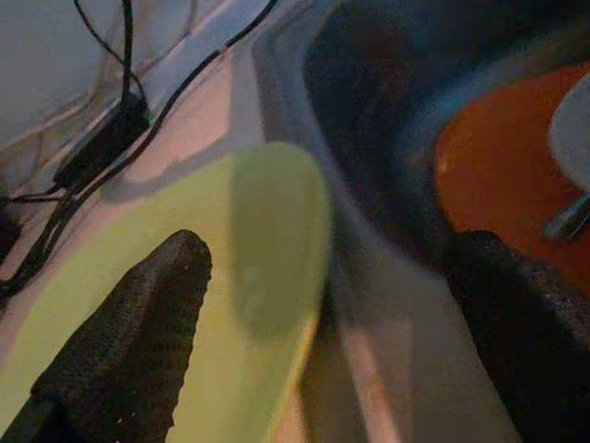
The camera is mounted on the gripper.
What's the distance to the spot at pixel (466,401) from the camera position? Use centimeters. Answer in JSON. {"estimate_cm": 8.8}
What's the distance to the spot at pixel (157,83) from the camera position? Use centimeters. Answer in JSON. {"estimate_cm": 42.3}
What's the distance to the spot at pixel (284,36) from the camera position? Use centimeters. Answer in JSON. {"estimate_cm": 32.7}
What's the distance to the spot at pixel (348,392) from the camera position? Use centimeters. Answer in JSON. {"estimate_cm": 10.5}
What's the distance to the spot at pixel (422,323) from the camera position? Use centimeters. Answer in JSON. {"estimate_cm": 10.6}
What's the distance to the spot at pixel (155,344) from the camera position? Use centimeters. Answer in JSON. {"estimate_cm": 7.0}
Depth estimate for the spot at pixel (247,233), please. Use centimeters. Answer in JSON. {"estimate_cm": 16.9}
